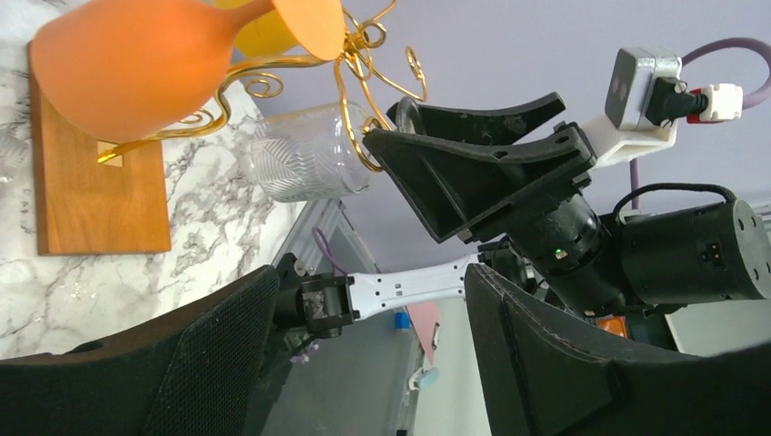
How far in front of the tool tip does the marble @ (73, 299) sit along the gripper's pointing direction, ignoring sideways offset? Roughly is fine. 4 in.
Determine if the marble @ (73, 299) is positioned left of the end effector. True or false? True.
